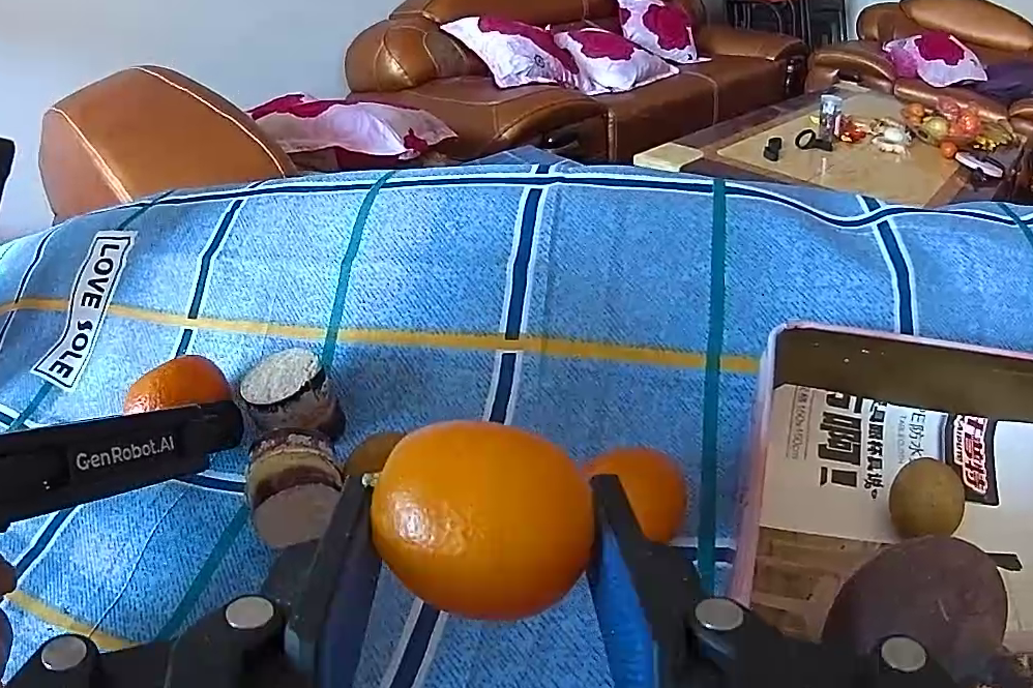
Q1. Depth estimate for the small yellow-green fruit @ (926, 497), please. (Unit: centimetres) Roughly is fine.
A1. about 15 centimetres

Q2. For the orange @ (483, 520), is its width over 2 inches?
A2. no

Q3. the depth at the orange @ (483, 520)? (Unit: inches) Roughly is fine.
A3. about 4 inches

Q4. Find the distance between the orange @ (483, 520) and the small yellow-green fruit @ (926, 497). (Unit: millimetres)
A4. about 149 millimetres

